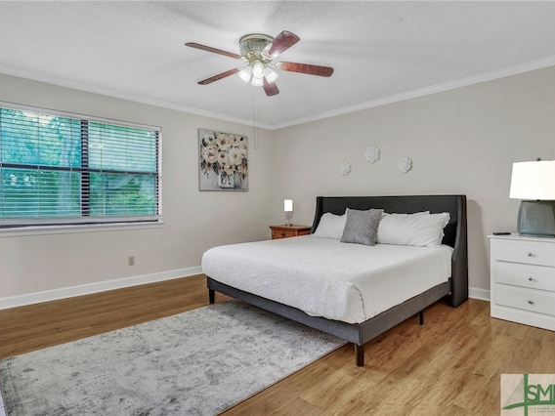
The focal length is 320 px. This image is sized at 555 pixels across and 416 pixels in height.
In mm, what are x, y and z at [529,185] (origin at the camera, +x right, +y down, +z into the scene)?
(2184, -199, 2678)

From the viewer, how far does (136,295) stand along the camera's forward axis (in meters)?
3.82

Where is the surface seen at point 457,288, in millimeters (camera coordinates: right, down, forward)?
(1868, 834, 3220)

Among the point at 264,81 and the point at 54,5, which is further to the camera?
the point at 264,81

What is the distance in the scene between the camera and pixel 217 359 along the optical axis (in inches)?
88.9

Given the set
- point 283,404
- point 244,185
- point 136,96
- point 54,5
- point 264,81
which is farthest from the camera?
point 244,185

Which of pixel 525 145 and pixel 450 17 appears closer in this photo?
pixel 450 17

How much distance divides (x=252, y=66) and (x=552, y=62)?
2.86 m

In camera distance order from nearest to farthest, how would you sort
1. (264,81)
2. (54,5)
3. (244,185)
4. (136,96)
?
(54,5) < (264,81) < (136,96) < (244,185)

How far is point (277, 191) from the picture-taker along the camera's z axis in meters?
5.91

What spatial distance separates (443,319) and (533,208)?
4.22ft

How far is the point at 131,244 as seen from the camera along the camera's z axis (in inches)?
166

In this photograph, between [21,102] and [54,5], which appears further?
[21,102]

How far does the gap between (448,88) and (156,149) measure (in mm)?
3843

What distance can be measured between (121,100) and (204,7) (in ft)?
7.96

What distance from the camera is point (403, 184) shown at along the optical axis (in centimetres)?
410

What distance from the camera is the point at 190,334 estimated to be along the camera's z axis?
8.82 feet

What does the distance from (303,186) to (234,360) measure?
141 inches

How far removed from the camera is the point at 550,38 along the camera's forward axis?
2580 millimetres

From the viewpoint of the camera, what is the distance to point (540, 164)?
8.64 ft

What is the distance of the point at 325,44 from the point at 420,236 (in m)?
2.14

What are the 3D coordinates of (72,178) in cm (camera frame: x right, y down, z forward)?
(-239, -35, 379)

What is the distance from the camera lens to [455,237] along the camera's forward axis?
3401 millimetres
